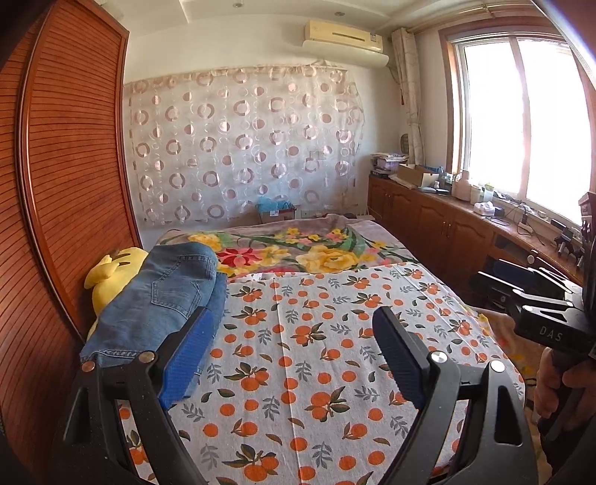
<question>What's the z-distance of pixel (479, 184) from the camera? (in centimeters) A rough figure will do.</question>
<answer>125 centimeters</answer>
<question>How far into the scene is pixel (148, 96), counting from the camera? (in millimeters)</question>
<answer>1363 millimeters</answer>
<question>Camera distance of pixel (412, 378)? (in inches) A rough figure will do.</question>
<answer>3 inches</answer>
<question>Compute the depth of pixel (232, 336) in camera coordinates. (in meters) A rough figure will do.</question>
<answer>0.36 meters</answer>
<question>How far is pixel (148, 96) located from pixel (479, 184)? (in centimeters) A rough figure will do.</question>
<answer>281 centimeters</answer>
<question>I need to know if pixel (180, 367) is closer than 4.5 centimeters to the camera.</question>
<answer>no</answer>
